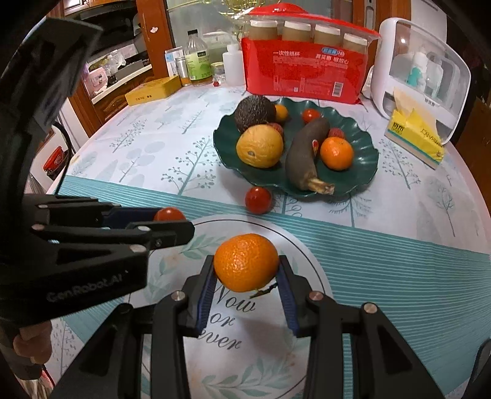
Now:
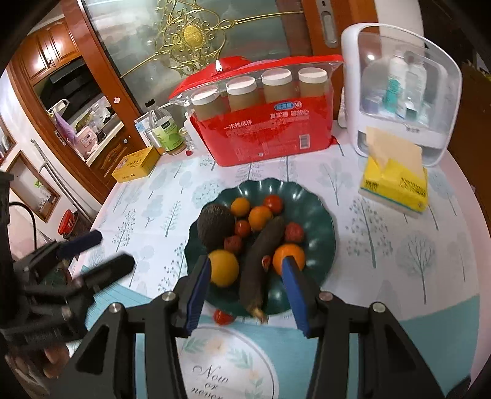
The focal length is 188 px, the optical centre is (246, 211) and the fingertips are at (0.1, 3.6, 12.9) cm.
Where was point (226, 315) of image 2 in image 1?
[266, 192]
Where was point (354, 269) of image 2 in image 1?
[392, 183]
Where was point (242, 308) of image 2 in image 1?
[288, 186]
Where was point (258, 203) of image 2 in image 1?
[296, 115]
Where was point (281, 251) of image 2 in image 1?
[329, 140]
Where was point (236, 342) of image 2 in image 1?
[272, 241]
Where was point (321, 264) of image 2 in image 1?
[368, 163]
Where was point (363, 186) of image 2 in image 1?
[390, 128]
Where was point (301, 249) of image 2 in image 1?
[349, 144]
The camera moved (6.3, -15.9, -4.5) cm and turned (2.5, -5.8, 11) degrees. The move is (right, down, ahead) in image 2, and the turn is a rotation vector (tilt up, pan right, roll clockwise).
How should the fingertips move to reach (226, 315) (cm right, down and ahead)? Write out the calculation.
In image 1: (266, 192)
Lens distortion: too large to triangulate
Depth ≈ 23.0 cm
Right of the camera ≈ -2.7 cm
Down from the camera ≈ 14.5 cm
From the fingertips = (right, down, depth) − fingertips = (-2.7, 14.5, 23.0) − (0.1, 3.6, 12.9) = (-2.8, 10.9, 10.1) cm
Between the fingers? no
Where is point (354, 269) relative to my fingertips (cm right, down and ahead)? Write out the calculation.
In image 1: (392, 183)
Lens distortion: too large to triangulate
Depth ≈ 23.5 cm
Right of the camera ≈ 16.0 cm
Down from the camera ≈ 8.6 cm
From the fingertips = (right, down, depth) − fingertips = (16.0, 8.6, 23.5) − (0.1, 3.6, 12.9) = (15.9, 5.0, 10.6) cm
Between the fingers? no
